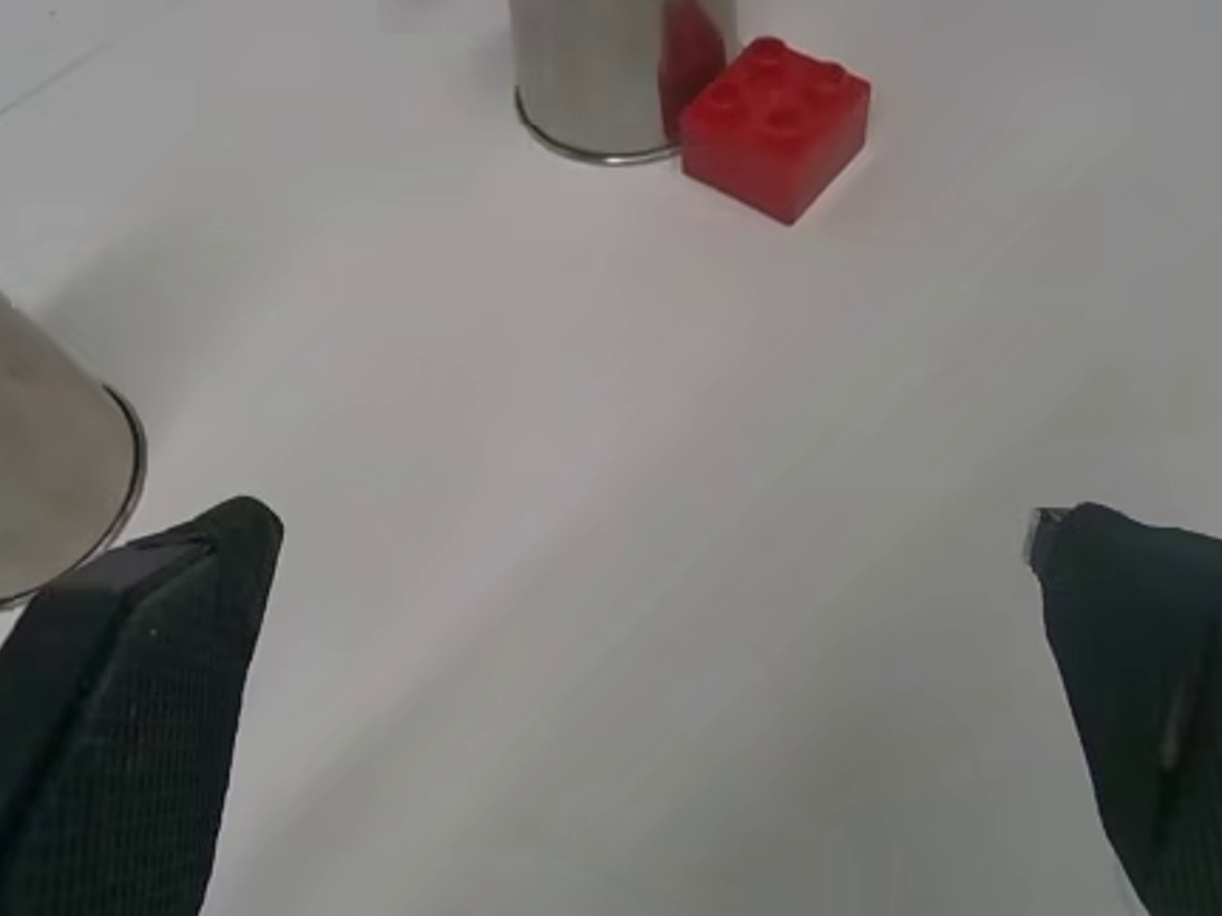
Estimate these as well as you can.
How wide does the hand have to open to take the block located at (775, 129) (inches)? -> Roughly 1.4in.
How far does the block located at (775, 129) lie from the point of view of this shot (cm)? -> 24.5cm, roughly.
